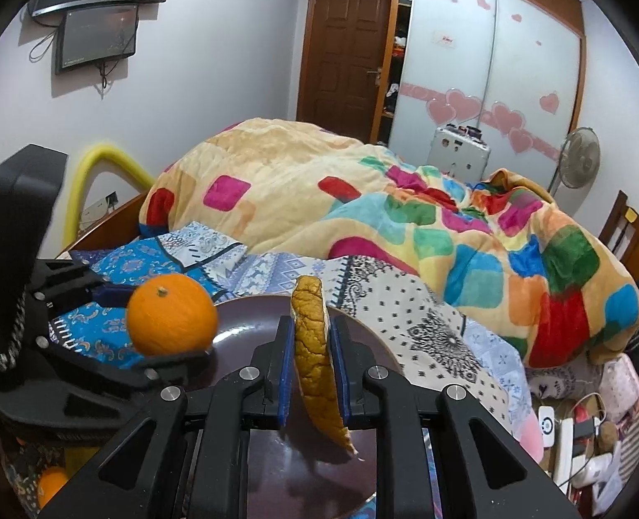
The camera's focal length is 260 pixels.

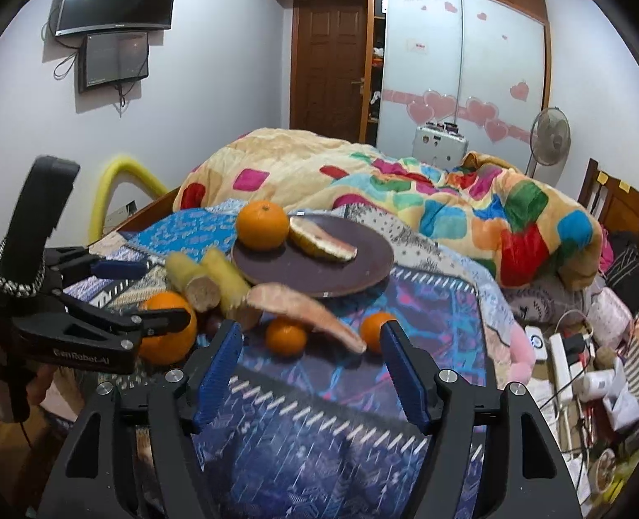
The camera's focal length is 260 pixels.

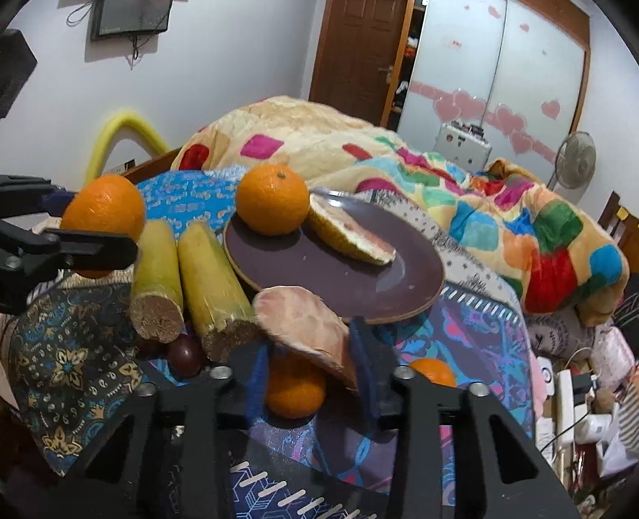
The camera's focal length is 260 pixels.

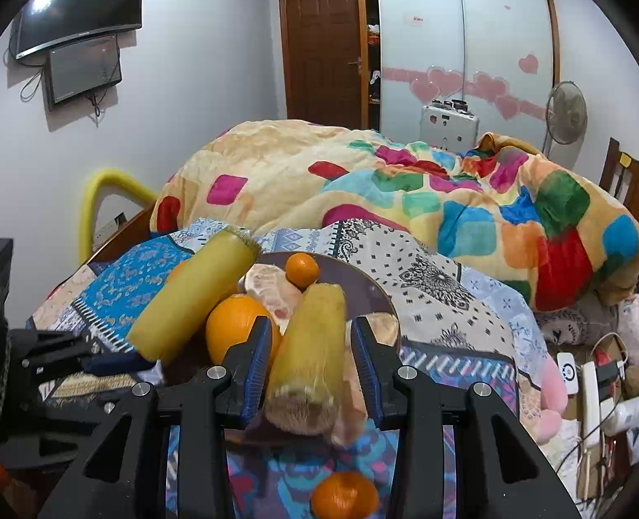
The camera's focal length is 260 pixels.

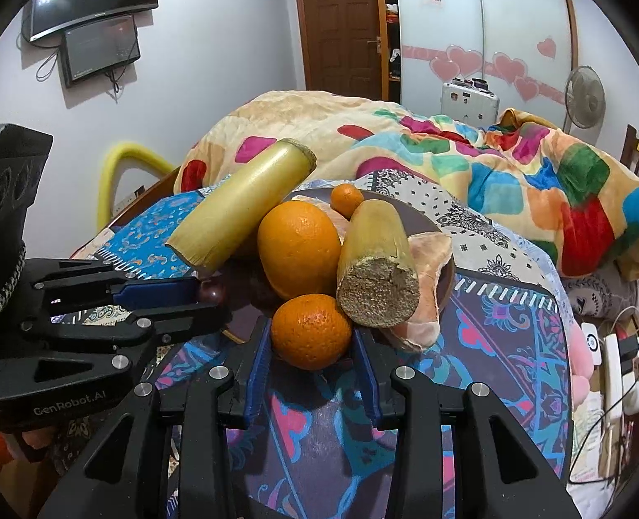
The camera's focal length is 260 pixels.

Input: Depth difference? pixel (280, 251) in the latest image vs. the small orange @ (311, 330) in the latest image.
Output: Approx. 3.2 cm
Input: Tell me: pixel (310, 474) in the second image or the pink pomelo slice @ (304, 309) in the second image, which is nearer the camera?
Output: Pixel (310, 474) in the second image
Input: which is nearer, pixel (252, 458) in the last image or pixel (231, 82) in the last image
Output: Pixel (252, 458) in the last image
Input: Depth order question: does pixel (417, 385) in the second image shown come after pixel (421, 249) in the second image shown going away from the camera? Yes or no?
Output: No
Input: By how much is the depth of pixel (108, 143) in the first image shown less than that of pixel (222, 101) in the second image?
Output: 78.7 cm
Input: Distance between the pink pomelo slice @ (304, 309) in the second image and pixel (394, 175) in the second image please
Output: Approx. 77.4 cm
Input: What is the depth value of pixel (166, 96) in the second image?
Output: Approx. 108.8 cm
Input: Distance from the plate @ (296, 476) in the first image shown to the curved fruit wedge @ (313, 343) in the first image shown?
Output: Approx. 10.3 cm
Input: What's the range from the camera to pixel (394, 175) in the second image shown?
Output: Approx. 84.2 cm
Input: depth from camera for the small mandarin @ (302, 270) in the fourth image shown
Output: Approx. 23.4 cm
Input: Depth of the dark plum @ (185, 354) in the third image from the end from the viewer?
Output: Approx. 11.7 cm
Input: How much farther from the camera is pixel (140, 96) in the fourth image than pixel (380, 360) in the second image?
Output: 71.2 cm
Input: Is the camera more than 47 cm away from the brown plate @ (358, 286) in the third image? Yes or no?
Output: No
